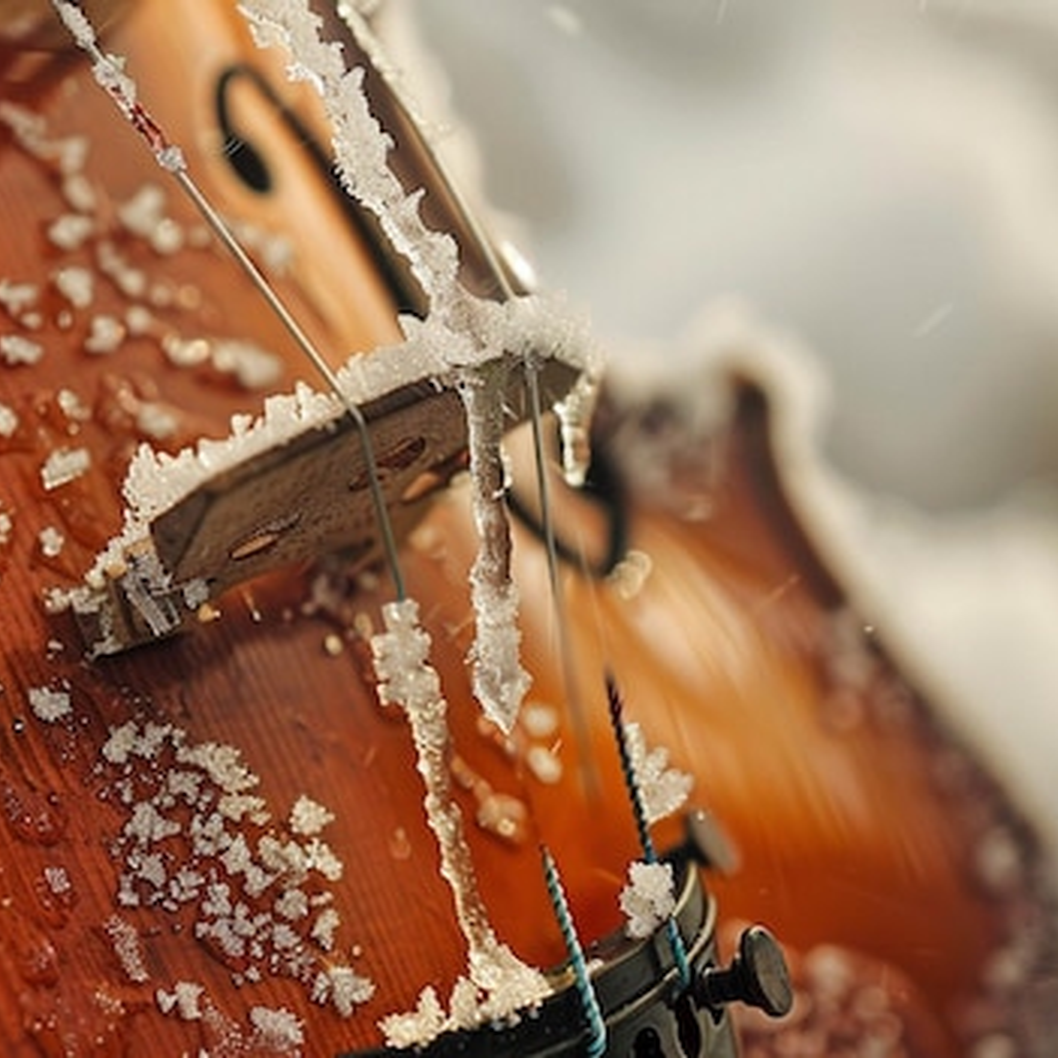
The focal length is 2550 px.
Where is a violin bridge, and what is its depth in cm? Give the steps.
Position in the image: (287, 507)
Edges: (82, 622), (559, 363)
Size in pixels = sqrt((559 - 82)^2 + (622 - 363)^2) = 543 px
Physical size: about 3.9 cm
Depth = focal length * physical size / size in pixels = 2550 * 3.9 / 543 = 18.3 cm
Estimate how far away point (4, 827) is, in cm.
18.1
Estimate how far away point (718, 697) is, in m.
0.229
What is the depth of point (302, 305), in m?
0.217
